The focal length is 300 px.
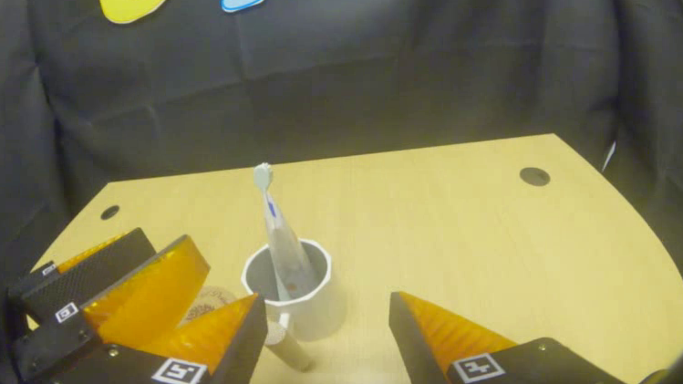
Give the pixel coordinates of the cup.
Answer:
(305, 294)

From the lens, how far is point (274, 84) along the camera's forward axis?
536 mm

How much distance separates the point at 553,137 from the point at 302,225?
512mm

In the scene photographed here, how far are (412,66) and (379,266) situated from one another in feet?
1.32

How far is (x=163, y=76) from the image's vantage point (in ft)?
1.78

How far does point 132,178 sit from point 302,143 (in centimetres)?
56.2

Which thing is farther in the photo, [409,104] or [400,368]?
[409,104]

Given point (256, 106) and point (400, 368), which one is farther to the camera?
point (256, 106)

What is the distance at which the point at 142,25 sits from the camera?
0.47m

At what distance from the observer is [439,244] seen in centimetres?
31.9

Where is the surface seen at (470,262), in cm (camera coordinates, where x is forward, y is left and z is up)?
(28.8, -14.0, -8.8)

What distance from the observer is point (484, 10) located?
1.290 feet

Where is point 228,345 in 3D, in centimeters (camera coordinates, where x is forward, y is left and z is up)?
(9.1, 4.2, -6.7)

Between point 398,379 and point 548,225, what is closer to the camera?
point 398,379

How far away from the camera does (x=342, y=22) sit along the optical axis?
44.7cm

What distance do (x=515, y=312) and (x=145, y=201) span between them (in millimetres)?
669

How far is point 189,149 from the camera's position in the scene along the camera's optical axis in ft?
2.12

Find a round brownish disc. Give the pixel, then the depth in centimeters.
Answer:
(209, 299), 30.0 centimeters

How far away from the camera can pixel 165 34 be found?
484 mm
